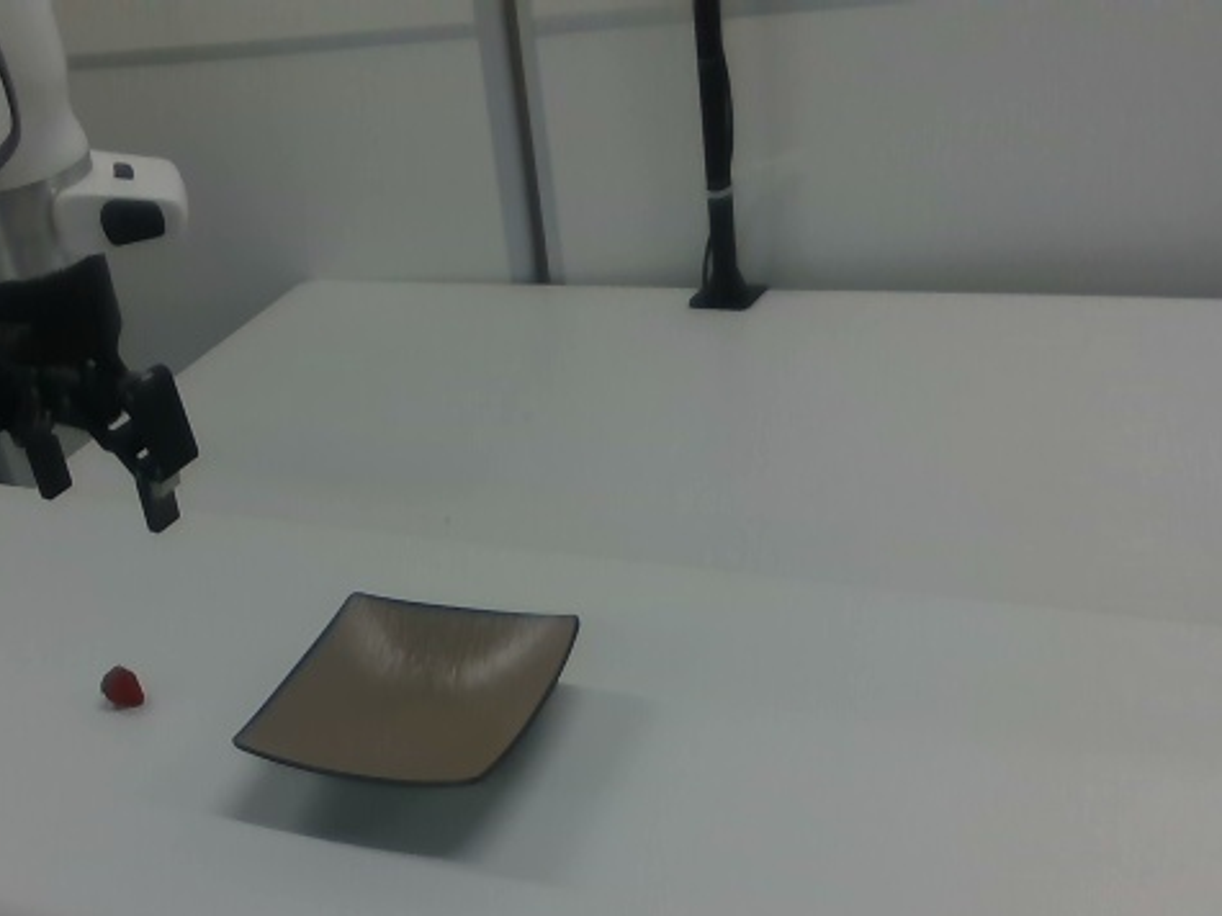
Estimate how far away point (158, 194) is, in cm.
82.3
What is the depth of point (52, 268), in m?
0.835
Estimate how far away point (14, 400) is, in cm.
96.4
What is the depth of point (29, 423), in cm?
92.4
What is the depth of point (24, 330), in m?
0.846
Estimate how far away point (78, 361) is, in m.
0.871
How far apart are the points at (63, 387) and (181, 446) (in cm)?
7.6
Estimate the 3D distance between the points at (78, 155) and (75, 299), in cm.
7.5
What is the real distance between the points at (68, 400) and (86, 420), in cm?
1.5
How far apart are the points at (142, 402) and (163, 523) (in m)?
0.088
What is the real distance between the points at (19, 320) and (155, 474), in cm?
11.6
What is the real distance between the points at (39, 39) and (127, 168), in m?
0.089
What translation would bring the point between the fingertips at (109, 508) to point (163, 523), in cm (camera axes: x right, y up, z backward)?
3.8, -1.2, 3.5
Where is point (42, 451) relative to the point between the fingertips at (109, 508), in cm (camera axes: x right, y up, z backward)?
-4.2, 3.5, -0.2
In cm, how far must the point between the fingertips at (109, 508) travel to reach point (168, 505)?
5.9
